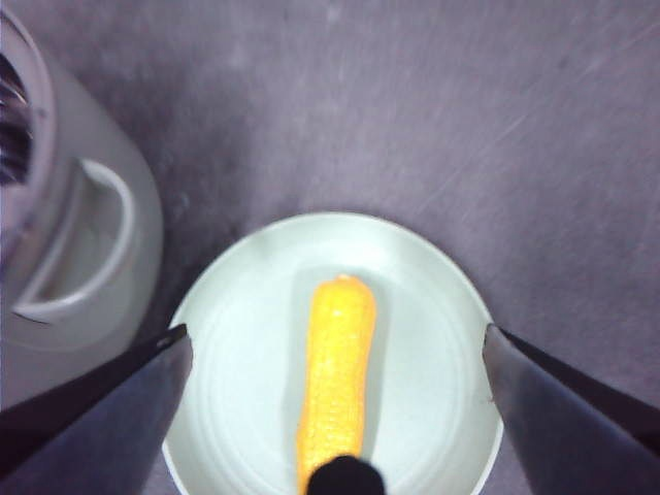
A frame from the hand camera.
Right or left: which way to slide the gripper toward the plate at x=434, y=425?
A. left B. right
B. right
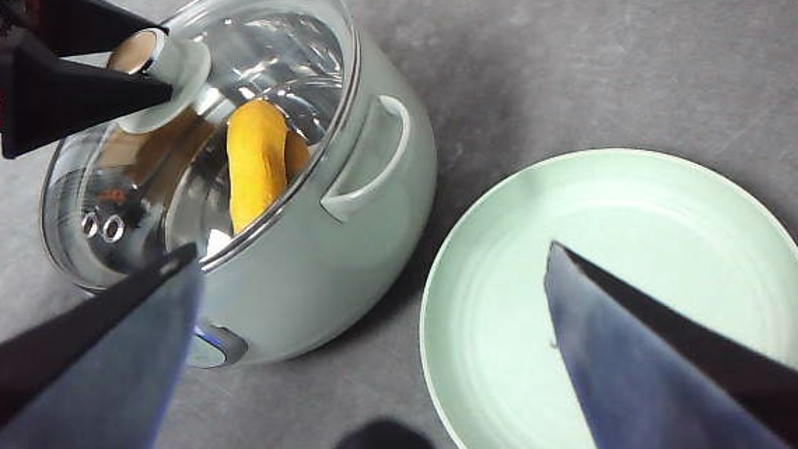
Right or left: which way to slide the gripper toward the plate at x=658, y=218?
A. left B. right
B. right
